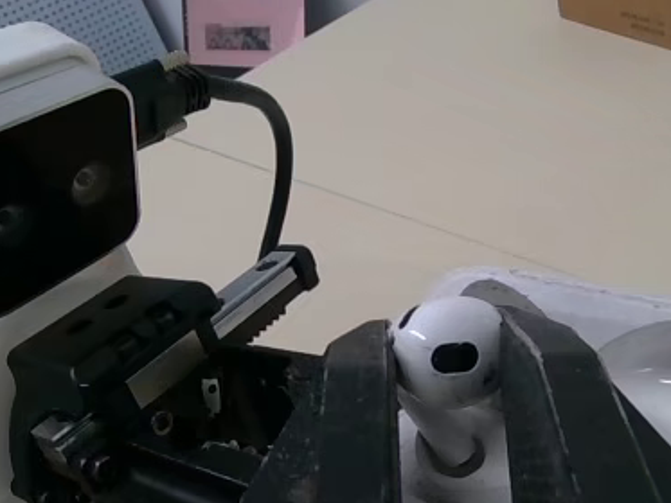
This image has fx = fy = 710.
**Which is the more distant of pixel (x=116, y=331) and pixel (x=515, y=502)?**
pixel (x=116, y=331)

**depth from camera for pixel (x=414, y=218)**
approx. 421 millimeters

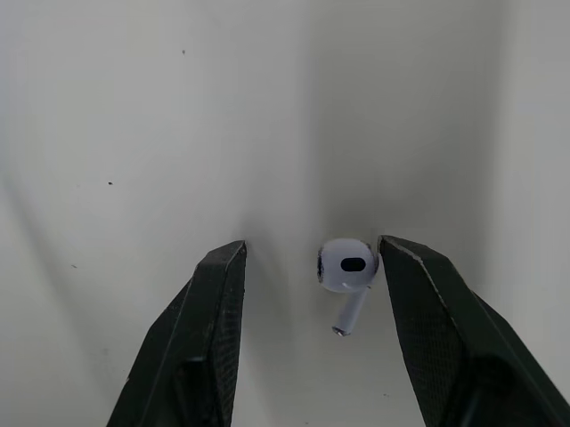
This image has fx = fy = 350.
**depth from camera for pixel (x=303, y=295)**
approx. 114 millimeters

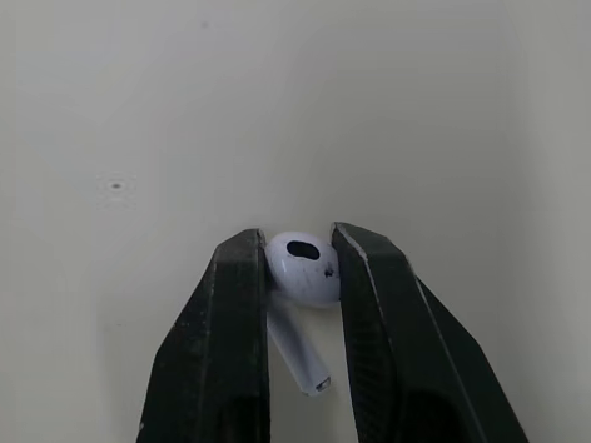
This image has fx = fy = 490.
**depth from camera for pixel (x=362, y=426)**
approx. 78 millimeters

